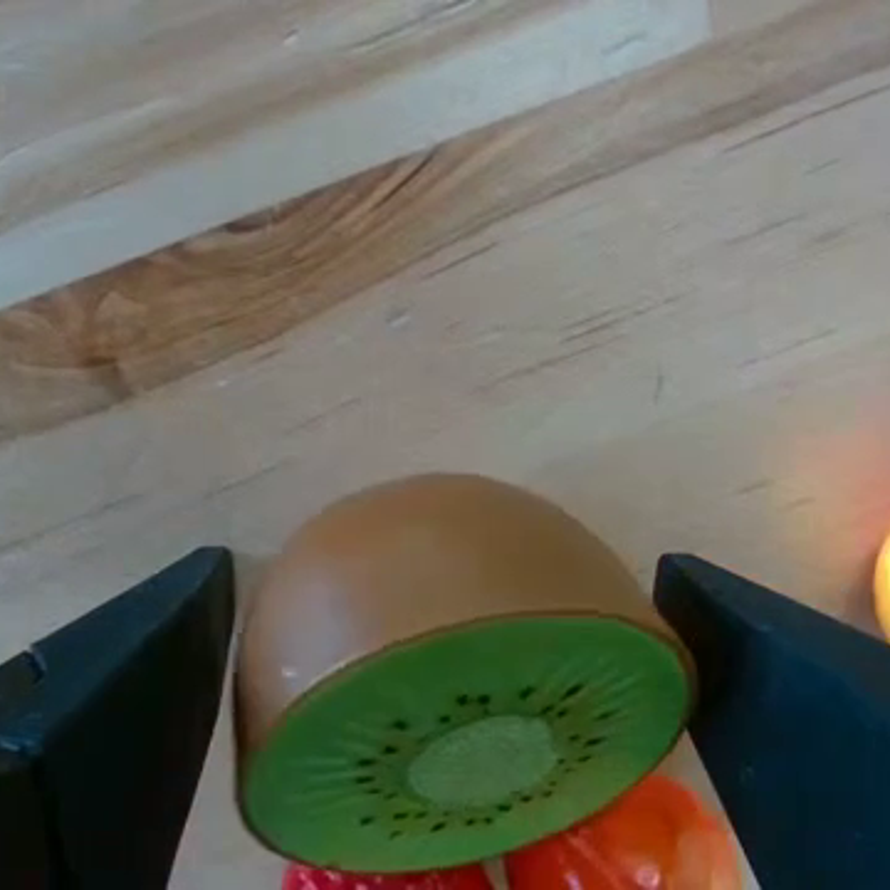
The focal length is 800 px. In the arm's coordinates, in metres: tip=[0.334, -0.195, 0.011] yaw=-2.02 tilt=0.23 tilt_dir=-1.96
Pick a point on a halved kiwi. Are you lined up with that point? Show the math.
Halved kiwi: pixel (463, 681)
Going straight down, the gripper lands at: (439, 590)
Offset right in the picture: about -0.008 m, after correcting for the viewing angle (in raw pixels, the point is right of the landing spot)
Offset up in the picture: about 0.006 m, after correcting for the viewing angle (in raw pixels, the point is below the landing spot)
Picture right, in the arm's axes = (cos(yaw), sin(yaw)) = (cos(-2.02), sin(-2.02)) = (-0.434, -0.901)
Picture up, in the arm's axes = (-sin(yaw), cos(yaw)) = (0.901, -0.434)
Move = offset right * picture right + offset up * picture up = -0.008 * (-0.434, -0.901) + 0.006 * (0.901, -0.434) = (0.009, 0.005) m
Target = tip + move = (0.334, -0.195) + (0.009, 0.005) = (0.343, -0.190) m
Length of the move = sqrt(0.009^2 + 0.005^2) = 0.010 m
Lined up (within 0.02 m)? 0.010 < 0.02, so yes
